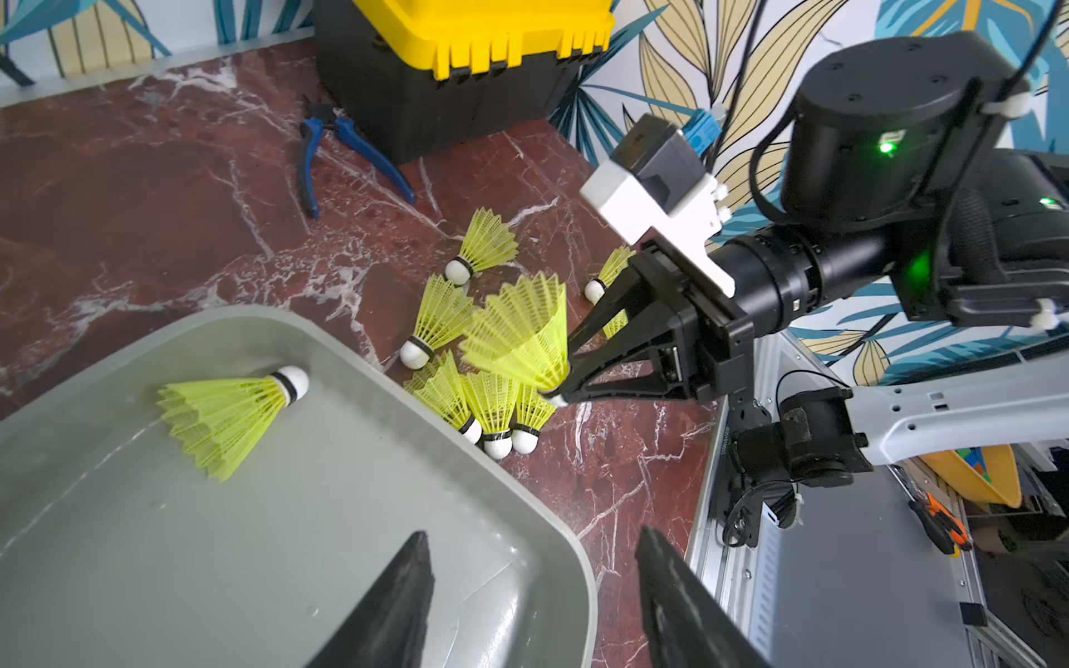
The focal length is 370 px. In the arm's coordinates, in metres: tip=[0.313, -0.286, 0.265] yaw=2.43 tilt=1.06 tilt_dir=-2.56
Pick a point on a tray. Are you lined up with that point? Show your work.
Tray: pixel (161, 566)
Spot straight below the gripper: (389, 557)
Offset right in the image ≈ -0.133 m
Offset up in the image ≈ -0.005 m
Image right, in the arm's axes = (cos(yaw), sin(yaw)) = (cos(2.43), sin(2.43)) = (-0.757, 0.653)
Image up, in the arm's axes = (-sin(yaw), cos(yaw)) = (-0.653, -0.757)
Move = offset right * image right + offset up * image up = -0.133 * (-0.757, 0.653) + (-0.005) * (-0.653, -0.757) = (0.104, -0.083) m
Goal = tip + move = (0.313, -0.286) + (0.104, -0.083) = (0.417, -0.369) m
Length of the move = sqrt(0.104^2 + (-0.083)^2) = 0.133 m
Lined up (within 0.02 m)? 0.133 >= 0.02, so no
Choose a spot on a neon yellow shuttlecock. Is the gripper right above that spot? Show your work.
Neon yellow shuttlecock: pixel (443, 318)
Spot straight below the gripper: (389, 557)
Offset right in the image ≈ 0.009 m
Offset up in the image ≈ 0.178 m
Image right, in the arm's axes = (cos(yaw), sin(yaw)) = (cos(2.43), sin(2.43)) = (-0.757, 0.653)
Image up, in the arm's axes = (-sin(yaw), cos(yaw)) = (-0.653, -0.757)
Move = offset right * image right + offset up * image up = 0.009 * (-0.757, 0.653) + 0.178 * (-0.653, -0.757) = (-0.123, -0.129) m
Goal = tip + move = (0.313, -0.286) + (-0.123, -0.129) = (0.190, -0.415) m
Length of the move = sqrt((-0.123)^2 + (-0.129)^2) = 0.178 m
Lined up (within 0.02 m)? 0.178 >= 0.02, so no
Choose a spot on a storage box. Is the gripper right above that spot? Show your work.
Storage box: pixel (436, 73)
Spot straight below the gripper: (389, 557)
Offset right in the image ≈ -0.045 m (as if seen from straight overhead; perspective puts the point's pixel right of the landing spot)
Offset up in the image ≈ 0.352 m
Image right, in the arm's axes = (cos(yaw), sin(yaw)) = (cos(2.43), sin(2.43)) = (-0.757, 0.653)
Image up, in the arm's axes = (-sin(yaw), cos(yaw)) = (-0.653, -0.757)
Move = offset right * image right + offset up * image up = -0.045 * (-0.757, 0.653) + 0.352 * (-0.653, -0.757) = (-0.196, -0.296) m
Goal = tip + move = (0.313, -0.286) + (-0.196, -0.296) = (0.117, -0.582) m
Length of the move = sqrt((-0.196)^2 + (-0.296)^2) = 0.355 m
Lined up (within 0.02 m)? 0.355 >= 0.02, so no
